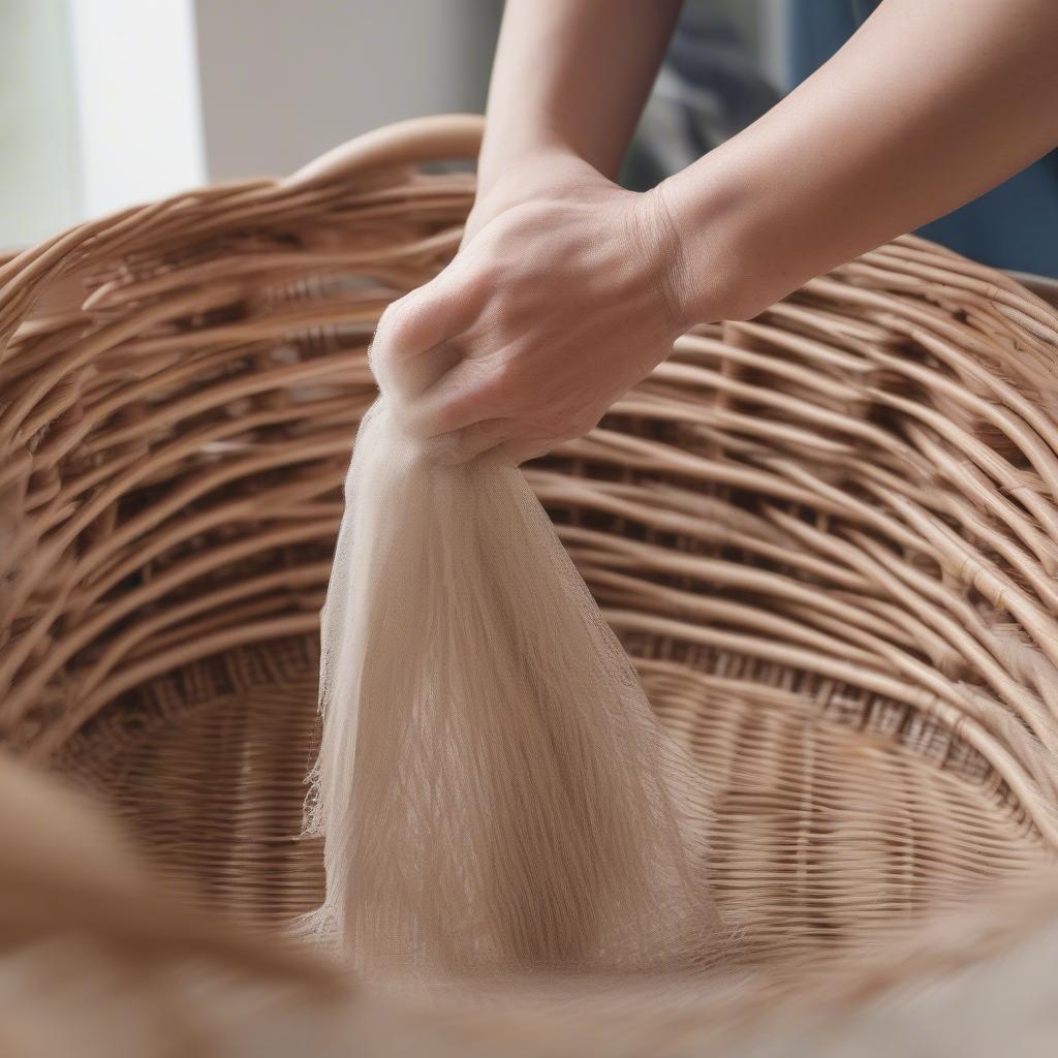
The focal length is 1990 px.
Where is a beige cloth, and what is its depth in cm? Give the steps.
Location: (488, 743)
Endpoints: (373, 408), (568, 971)
Size in the image = sqrt((568 - 373)^2 + (971 - 408)^2) = 596 px
True size: about 24.0 cm
Depth = focal length * true size / size in the image = 1990 * 24.0 / 596 = 80.1 cm
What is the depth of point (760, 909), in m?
0.864
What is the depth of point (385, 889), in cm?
78.3
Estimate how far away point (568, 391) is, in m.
0.784
